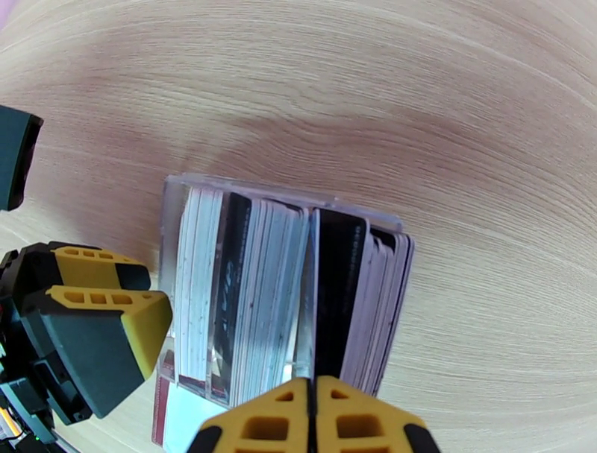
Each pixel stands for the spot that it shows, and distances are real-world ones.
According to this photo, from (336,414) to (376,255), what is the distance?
0.047 meters

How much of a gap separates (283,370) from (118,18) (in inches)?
10.69

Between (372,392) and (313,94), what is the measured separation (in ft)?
0.482

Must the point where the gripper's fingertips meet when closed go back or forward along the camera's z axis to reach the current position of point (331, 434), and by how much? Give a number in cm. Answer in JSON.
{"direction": "back", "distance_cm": 3.0}

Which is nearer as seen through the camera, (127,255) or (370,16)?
(370,16)

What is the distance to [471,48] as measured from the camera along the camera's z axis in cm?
14.6

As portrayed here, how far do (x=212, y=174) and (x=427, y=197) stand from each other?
12.0 centimetres

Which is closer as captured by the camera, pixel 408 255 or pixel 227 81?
pixel 408 255

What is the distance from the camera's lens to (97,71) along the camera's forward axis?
17.1 centimetres

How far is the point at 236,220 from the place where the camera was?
0.109 meters

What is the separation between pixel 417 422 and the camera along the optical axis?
6.1 cm

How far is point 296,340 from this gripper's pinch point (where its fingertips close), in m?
0.022

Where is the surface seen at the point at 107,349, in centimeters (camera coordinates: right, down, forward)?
(-8.3, 4.7, 10.2)

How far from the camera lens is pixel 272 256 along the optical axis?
0.342 feet

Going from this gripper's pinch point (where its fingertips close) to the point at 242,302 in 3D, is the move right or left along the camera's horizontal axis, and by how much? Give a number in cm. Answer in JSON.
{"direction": "left", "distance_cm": 2.5}

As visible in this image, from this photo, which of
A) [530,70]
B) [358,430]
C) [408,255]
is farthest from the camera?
[530,70]

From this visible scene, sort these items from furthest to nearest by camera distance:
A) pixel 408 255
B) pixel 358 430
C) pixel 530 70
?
pixel 530 70
pixel 408 255
pixel 358 430

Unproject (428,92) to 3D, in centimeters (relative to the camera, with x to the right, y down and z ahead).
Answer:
(6.7, -7.9, 15.3)

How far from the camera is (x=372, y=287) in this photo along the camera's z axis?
3.65 inches

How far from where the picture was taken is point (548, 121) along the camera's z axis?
5.72 inches

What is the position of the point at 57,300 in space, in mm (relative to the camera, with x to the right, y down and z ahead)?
(-102, 27, 92)

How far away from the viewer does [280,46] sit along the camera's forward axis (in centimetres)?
15.8

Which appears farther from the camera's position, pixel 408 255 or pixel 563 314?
pixel 563 314

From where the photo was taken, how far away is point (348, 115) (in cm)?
16.0

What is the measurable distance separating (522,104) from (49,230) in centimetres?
36.2

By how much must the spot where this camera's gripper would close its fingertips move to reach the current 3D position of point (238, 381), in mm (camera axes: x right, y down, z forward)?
(-30, 8, 21)

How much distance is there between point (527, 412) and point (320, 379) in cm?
21.8
